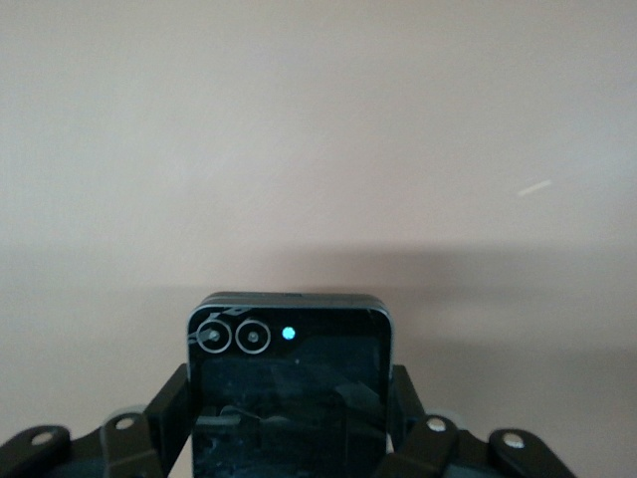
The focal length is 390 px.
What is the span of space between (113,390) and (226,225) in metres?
0.121

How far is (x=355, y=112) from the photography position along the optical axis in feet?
0.688

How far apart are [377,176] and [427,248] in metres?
0.048

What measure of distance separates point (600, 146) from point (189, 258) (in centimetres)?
23.5

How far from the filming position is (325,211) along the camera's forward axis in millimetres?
215

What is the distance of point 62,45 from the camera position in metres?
0.213

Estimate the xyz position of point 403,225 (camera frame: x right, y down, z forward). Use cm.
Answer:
(4.6, -0.8, 21.4)

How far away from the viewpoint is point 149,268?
0.221 metres

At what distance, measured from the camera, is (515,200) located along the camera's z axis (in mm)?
211

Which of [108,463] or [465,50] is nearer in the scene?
[108,463]

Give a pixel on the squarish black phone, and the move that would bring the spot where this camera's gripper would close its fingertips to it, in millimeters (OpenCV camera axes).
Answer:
(289, 388), offset (0, -8, -31)

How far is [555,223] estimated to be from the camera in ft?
0.693

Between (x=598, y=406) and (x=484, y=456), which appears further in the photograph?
(x=598, y=406)

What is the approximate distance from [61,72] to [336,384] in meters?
0.224

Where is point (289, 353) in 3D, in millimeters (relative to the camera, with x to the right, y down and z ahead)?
(-11, 38, 131)

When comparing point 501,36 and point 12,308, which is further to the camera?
point 12,308

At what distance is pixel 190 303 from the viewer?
0.221 m

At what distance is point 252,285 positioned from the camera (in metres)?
0.219
